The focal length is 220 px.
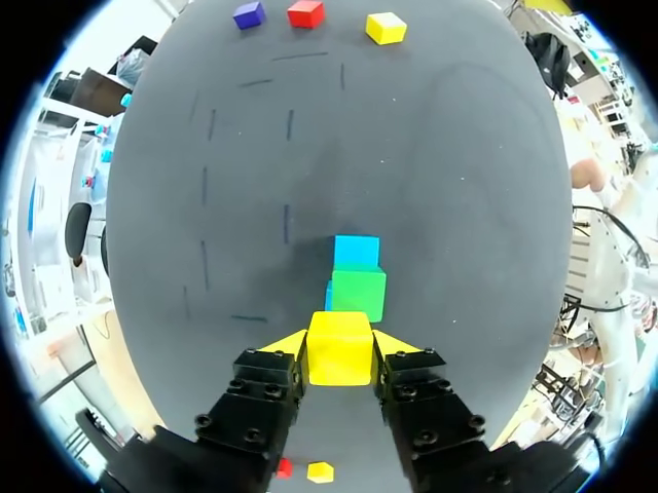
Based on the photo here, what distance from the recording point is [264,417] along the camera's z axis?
4.7 cm

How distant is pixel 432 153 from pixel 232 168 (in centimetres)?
17.8

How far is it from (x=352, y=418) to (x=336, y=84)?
1.165 ft

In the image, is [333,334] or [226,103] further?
[226,103]

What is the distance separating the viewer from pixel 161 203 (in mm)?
170

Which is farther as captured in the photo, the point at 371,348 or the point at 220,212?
the point at 220,212

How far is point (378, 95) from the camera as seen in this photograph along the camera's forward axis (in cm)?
15.9

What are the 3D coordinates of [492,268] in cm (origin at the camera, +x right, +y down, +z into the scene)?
(15.4, 1.7, 17.7)

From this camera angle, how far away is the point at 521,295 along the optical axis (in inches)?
7.12

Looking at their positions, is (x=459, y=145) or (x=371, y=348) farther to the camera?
(x=459, y=145)

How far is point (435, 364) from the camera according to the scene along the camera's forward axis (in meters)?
0.06

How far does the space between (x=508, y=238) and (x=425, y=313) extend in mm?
119

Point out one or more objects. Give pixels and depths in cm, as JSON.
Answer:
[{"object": "green cubes", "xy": [359, 293], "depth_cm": 11.8}, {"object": "held yellow cube", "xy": [339, 354], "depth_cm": 9.5}, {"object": "blue cubes", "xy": [357, 250], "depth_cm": 14.6}]

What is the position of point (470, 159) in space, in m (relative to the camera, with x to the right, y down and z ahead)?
(0.125, -0.087, 0.165)

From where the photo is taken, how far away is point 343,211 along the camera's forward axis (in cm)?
17.2

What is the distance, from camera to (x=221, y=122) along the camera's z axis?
0.530 ft

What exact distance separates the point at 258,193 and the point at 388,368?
6.38 inches

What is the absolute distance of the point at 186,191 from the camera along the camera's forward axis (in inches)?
6.66
